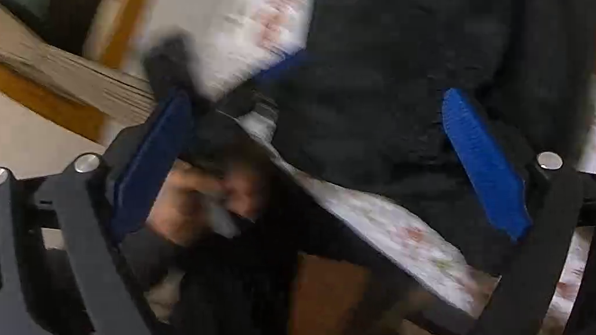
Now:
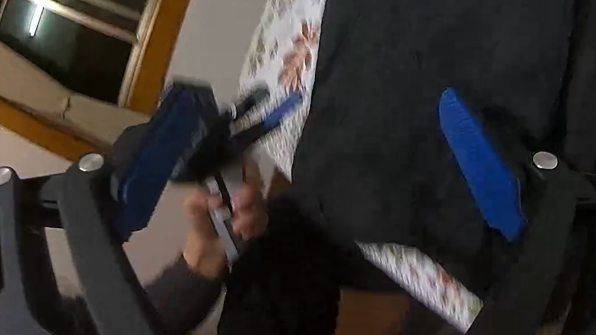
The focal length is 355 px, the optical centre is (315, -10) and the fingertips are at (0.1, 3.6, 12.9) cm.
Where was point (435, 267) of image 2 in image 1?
[407, 225]
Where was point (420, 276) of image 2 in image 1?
[395, 239]
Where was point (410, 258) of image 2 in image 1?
[386, 220]
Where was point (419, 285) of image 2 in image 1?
[396, 251]
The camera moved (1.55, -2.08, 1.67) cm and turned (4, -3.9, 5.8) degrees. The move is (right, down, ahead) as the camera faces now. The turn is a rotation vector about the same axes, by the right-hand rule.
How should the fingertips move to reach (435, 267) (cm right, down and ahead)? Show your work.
In image 1: (407, 225)
Lens distortion: too large to triangulate
Estimated depth ~ 17.9 cm
Right of the camera ~ 8.3 cm
Down from the camera ~ 19.2 cm
From the fingertips = (right, down, depth) - fingertips = (8.3, 19.2, 17.9) - (0.1, 3.6, 12.9) = (8.2, 15.6, 5.0) cm
Between the fingers? no
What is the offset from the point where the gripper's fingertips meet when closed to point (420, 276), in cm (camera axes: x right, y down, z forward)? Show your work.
In image 1: (395, 239)
Lens distortion: too large to triangulate
Estimated depth ~ 18.6 cm
Right of the camera ~ 7.6 cm
Down from the camera ~ 20.9 cm
From the fingertips = (right, down, depth) - fingertips = (7.6, 20.9, 18.6) - (0.1, 3.6, 12.9) = (7.5, 17.3, 5.7) cm
Between the fingers? no
